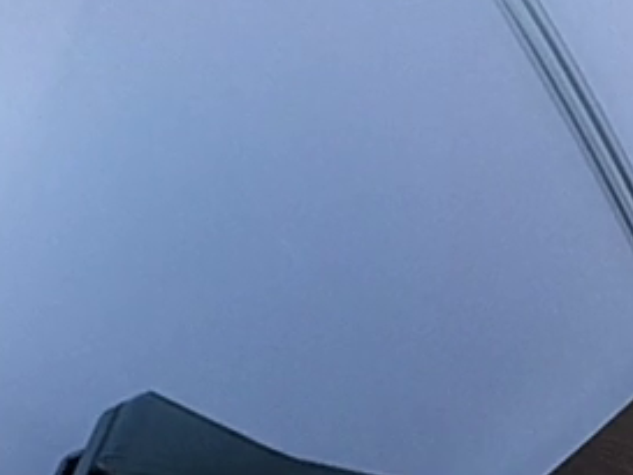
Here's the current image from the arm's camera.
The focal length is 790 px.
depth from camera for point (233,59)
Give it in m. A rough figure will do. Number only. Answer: 0.73
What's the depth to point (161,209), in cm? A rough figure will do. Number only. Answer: 69
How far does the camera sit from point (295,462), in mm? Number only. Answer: 127
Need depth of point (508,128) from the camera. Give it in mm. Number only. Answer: 806
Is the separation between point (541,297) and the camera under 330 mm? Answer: No
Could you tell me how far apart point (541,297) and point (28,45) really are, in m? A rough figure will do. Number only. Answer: 0.56
